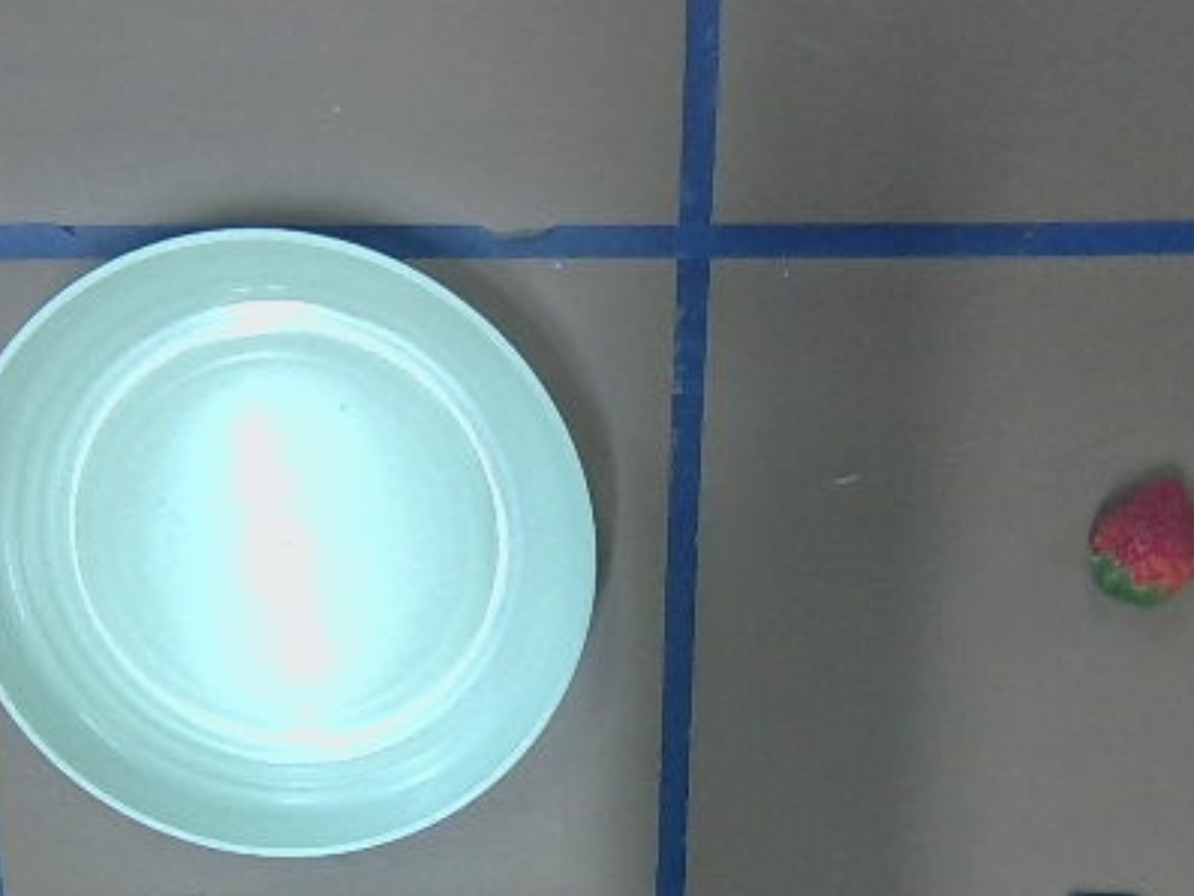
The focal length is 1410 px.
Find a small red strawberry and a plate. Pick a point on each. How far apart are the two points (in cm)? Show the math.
Small red strawberry: at (1147, 542), depth ≈ 42.0 cm
Plate: at (272, 521), depth ≈ 44.1 cm
Gap across the image ≈ 26.5 cm
Depth gap = 44.1 - 42.0 = 2.1 cm
Total distance = √(gap across the image² + depth gap²) = √(26.5² + 2.1²) = 26.6 cm
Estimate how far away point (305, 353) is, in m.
0.423
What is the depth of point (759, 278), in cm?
42.4
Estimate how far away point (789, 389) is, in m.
0.434
